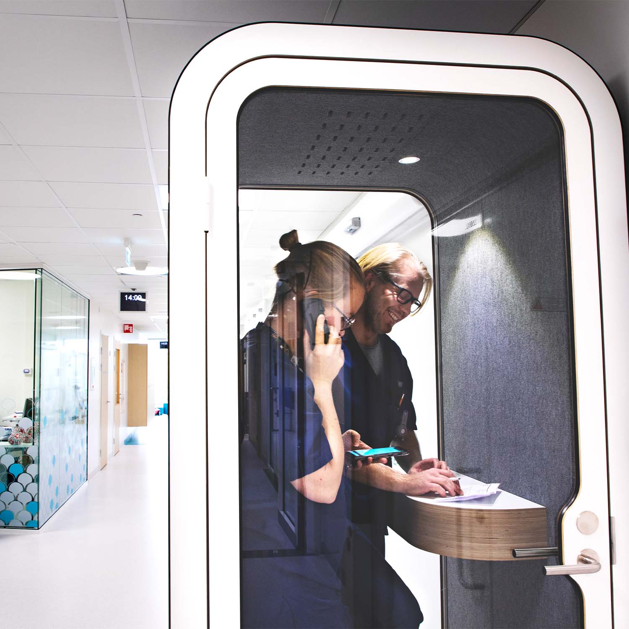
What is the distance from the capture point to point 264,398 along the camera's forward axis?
1216mm

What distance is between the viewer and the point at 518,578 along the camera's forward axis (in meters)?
1.29

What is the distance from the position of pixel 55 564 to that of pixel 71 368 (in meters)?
3.21

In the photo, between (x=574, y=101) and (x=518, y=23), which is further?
(x=518, y=23)

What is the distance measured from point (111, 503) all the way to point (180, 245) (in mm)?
7036

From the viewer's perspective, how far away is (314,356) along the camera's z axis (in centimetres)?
125

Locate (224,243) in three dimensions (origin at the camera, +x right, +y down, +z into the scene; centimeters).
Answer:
(-19, -15, 119)

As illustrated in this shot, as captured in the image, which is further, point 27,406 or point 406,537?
point 27,406

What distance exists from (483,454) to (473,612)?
1.16 feet

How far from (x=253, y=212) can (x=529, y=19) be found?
3.82ft

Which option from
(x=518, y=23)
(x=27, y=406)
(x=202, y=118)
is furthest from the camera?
(x=27, y=406)

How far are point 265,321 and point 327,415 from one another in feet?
0.81

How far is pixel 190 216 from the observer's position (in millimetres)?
1177

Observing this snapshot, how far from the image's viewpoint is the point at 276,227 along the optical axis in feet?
4.09

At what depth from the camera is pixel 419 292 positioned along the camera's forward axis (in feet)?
4.27

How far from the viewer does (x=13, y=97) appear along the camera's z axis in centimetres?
249

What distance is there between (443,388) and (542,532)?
0.38m

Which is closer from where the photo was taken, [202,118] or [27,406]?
[202,118]

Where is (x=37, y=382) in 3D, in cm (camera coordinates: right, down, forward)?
(-309, 76, 640)

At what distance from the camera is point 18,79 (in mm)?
2338

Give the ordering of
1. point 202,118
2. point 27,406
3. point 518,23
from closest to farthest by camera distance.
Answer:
point 202,118 < point 518,23 < point 27,406

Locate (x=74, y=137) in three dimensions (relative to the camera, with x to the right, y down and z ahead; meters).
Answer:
(-1.21, -0.89, 2.89)

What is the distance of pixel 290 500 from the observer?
1233 millimetres
